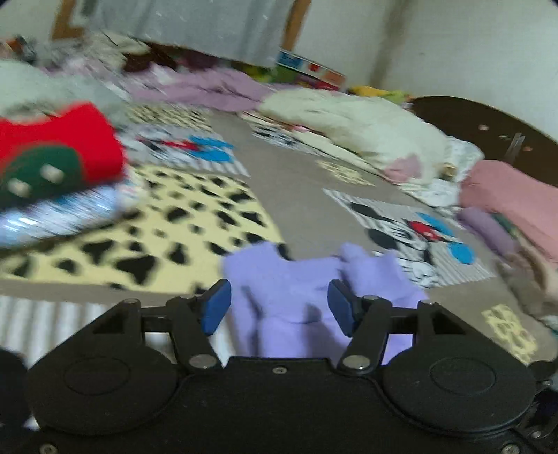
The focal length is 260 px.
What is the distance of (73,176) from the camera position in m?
0.172

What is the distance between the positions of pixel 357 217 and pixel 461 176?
0.828m

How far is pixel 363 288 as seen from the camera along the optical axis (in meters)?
0.241

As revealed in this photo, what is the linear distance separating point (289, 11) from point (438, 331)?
1.758m

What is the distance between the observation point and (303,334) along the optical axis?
0.189 metres

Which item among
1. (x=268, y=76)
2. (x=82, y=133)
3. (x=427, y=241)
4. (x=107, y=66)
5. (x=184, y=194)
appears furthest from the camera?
(x=268, y=76)

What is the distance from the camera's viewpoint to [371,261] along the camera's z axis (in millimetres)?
274

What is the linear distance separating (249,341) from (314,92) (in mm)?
1068

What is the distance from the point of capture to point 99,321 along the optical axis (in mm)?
71

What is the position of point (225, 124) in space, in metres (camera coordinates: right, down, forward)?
(-0.187, -0.340, 0.819)

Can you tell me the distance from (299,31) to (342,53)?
14.46 inches

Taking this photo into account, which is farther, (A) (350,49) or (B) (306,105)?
(A) (350,49)

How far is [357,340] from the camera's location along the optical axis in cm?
7.1

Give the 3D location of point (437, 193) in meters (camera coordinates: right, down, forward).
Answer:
(0.556, -0.113, 0.803)

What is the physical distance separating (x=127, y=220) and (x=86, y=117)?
0.460ft

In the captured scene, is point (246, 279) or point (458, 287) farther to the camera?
point (458, 287)

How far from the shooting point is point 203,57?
121.6 cm

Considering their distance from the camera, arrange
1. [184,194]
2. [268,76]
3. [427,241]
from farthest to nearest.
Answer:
[268,76] > [427,241] > [184,194]

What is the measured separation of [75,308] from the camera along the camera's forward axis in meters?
0.144

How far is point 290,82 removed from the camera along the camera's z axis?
58.34 inches

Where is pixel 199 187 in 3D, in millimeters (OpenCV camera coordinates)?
(-121, -57, 371)

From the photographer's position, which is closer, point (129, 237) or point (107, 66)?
point (129, 237)

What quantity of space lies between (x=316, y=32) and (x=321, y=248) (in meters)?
1.653
